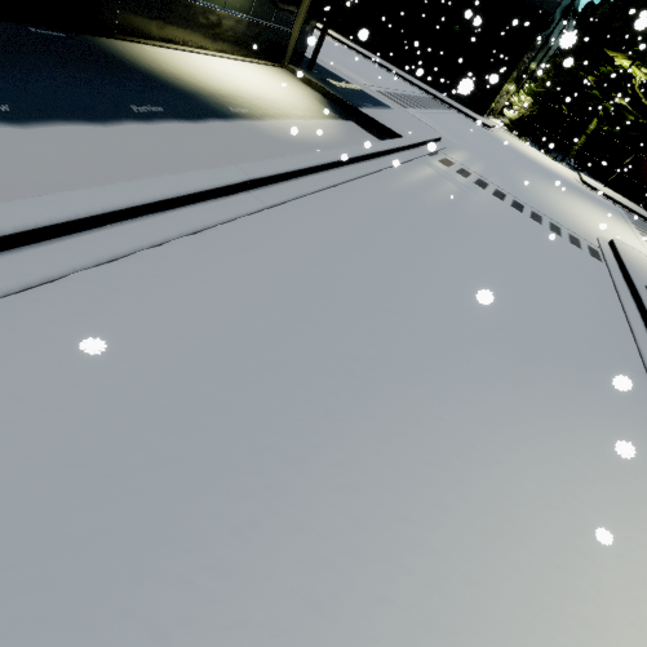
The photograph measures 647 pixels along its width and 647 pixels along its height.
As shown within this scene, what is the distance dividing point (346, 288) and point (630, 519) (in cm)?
382

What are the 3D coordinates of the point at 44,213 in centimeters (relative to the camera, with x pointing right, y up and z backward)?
(-240, 95, -338)

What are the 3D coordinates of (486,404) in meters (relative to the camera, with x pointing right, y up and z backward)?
(1.82, -0.90, -4.82)

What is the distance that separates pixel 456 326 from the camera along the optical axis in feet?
19.3

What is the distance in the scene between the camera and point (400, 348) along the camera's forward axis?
4875mm

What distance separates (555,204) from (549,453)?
53.3ft

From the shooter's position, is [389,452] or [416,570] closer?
[416,570]

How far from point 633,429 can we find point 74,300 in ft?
23.1

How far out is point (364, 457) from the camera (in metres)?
3.50

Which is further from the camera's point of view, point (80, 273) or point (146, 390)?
point (80, 273)

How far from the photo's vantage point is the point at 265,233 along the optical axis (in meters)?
5.41

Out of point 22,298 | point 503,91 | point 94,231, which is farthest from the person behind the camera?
point 503,91

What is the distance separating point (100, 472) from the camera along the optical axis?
250 cm

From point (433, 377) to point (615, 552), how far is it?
7.17 feet

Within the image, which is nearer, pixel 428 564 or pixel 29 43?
pixel 428 564

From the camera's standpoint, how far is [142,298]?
3.62m

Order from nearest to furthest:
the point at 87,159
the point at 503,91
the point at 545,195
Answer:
1. the point at 87,159
2. the point at 545,195
3. the point at 503,91

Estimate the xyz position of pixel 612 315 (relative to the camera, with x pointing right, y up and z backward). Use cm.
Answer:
(639, 21, -949)

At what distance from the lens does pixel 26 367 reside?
2.72m

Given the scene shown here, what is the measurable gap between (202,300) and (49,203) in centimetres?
157

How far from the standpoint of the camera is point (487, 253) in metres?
8.85

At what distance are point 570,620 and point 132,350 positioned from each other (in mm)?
3888

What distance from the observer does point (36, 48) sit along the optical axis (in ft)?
20.4
